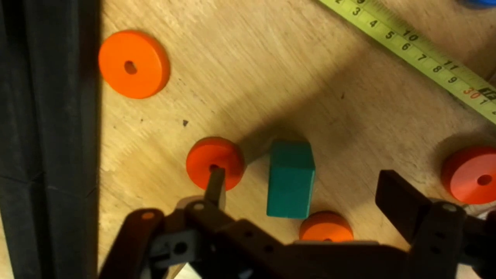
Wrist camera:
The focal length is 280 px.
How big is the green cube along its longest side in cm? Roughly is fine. 4 cm
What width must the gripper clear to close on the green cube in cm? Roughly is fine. 2 cm
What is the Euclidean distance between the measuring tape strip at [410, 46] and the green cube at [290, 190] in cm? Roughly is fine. 9 cm
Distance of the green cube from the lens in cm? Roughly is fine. 15 cm
